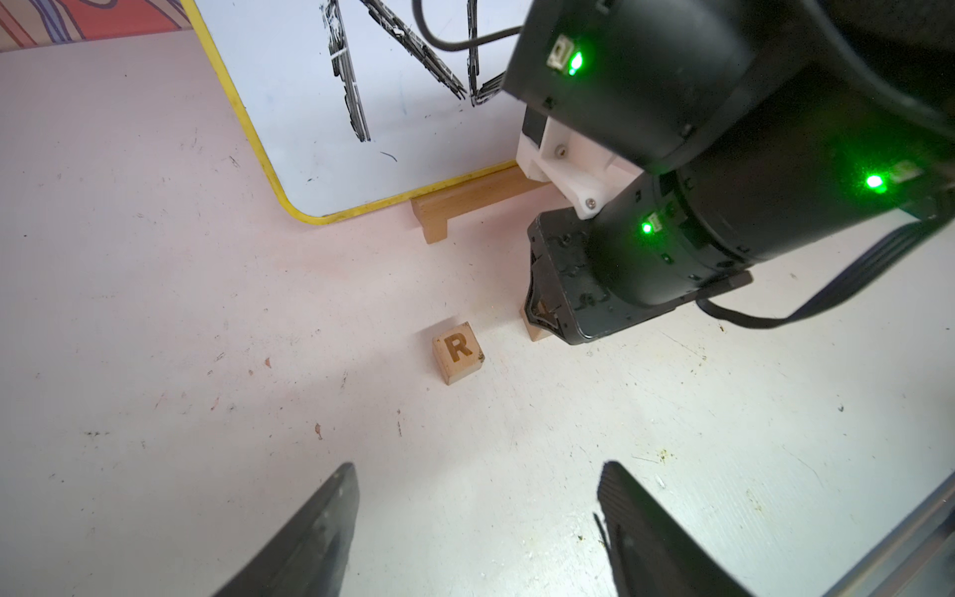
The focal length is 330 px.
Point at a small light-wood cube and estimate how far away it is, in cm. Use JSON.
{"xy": [455, 347], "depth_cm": 24.0}
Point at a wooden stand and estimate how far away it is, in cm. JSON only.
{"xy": [502, 185], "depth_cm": 27.4}
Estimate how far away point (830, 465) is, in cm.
26.7
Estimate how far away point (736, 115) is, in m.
0.091
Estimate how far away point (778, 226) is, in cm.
10.9
